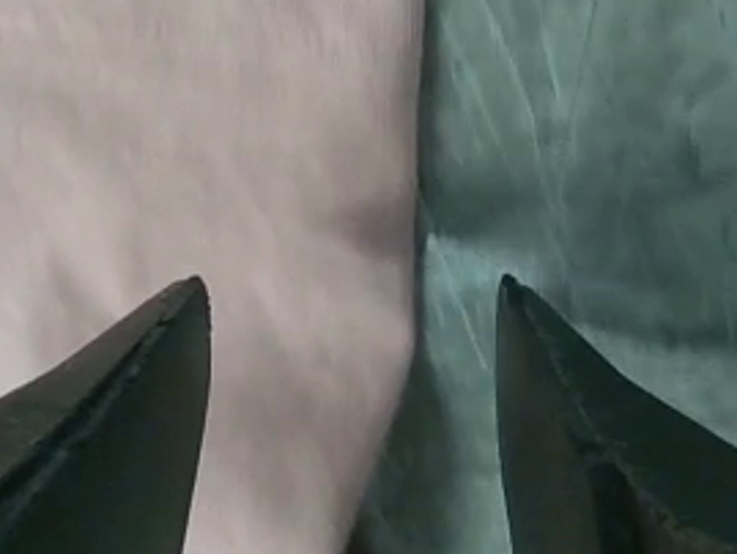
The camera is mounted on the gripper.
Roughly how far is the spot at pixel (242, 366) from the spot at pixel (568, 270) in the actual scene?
0.061 metres
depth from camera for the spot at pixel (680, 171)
0.137 metres
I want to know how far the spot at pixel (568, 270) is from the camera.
0.151 metres
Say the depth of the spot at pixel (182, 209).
0.175 metres
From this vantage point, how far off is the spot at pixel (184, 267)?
0.180 metres
